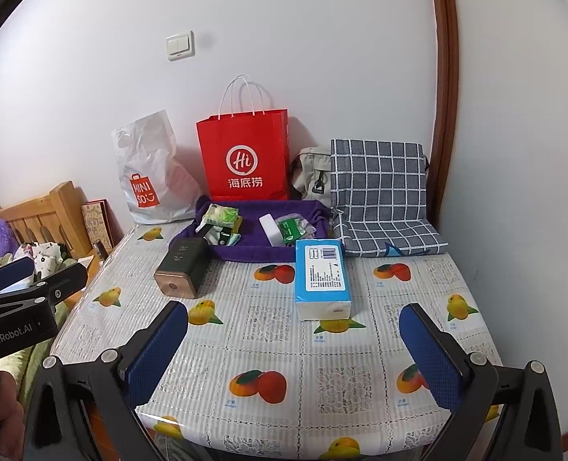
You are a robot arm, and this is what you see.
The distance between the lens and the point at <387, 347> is 344 mm.
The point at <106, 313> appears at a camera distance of 416 mm.
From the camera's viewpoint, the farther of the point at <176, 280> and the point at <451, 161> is the point at <451, 161>.
